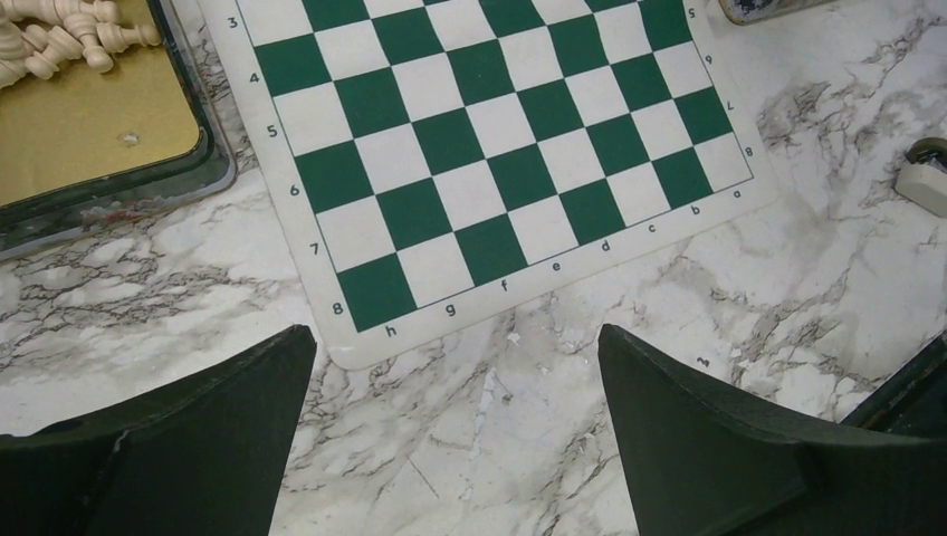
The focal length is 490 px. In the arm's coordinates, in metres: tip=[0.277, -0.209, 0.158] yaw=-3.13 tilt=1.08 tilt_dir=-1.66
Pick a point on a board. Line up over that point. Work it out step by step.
Board: pixel (501, 140)
Going straight down, the gripper lands at: (418, 352)
Offset right in the image ≈ 0.050 m
Offset up in the image ≈ 0.135 m
Image right, in the arm's axes = (cos(yaw), sin(yaw)) = (cos(-3.13), sin(-3.13)) = (-1.000, -0.012)
Image up, in the arm's axes = (-sin(yaw), cos(yaw)) = (0.012, -1.000)
Move = offset right × image right + offset up × image up = 0.050 × (-1.000, -0.012) + 0.135 × (0.012, -1.000) = (-0.048, -0.136) m
Target = tip + move = (0.277, -0.209) + (-0.048, -0.136) = (0.229, -0.345) m
Length of the move = √((-0.048)² + (-0.136)²) = 0.144 m
Lined up before moving (within 0.02 m)? 0.144 ≥ 0.02, so no
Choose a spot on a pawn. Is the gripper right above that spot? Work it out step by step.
Pawn: pixel (64, 49)
Going straight down, the gripper lands at: (418, 352)
Offset right in the image ≈ -0.195 m
Offset up in the image ≈ 0.157 m
Image right, in the arm's axes = (cos(yaw), sin(yaw)) = (cos(-3.13), sin(-3.13)) = (-1.000, -0.012)
Image up, in the arm's axes = (-sin(yaw), cos(yaw)) = (0.012, -1.000)
Move = offset right × image right + offset up × image up = -0.195 × (-1.000, -0.012) + 0.157 × (0.012, -1.000) = (0.197, -0.155) m
Target = tip + move = (0.277, -0.209) + (0.197, -0.155) = (0.474, -0.364) m
Length of the move = √(0.197² + (-0.155)²) = 0.251 m
Lined up (within 0.02 m)? 0.251 ≥ 0.02, so no
